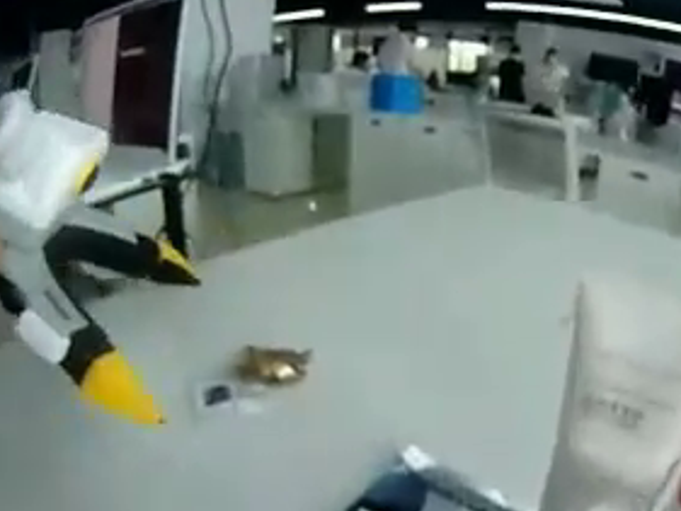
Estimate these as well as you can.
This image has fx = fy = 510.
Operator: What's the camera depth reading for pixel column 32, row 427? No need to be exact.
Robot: About 368 mm
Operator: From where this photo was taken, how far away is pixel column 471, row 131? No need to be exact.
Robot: About 2474 mm
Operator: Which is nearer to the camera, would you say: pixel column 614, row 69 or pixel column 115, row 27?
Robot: Pixel column 115, row 27
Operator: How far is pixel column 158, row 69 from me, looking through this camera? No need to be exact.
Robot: About 642 mm
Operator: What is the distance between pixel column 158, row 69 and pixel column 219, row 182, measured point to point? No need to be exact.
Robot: About 3594 mm
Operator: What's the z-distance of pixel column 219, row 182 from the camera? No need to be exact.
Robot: About 4140 mm
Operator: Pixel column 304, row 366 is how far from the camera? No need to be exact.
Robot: About 445 mm
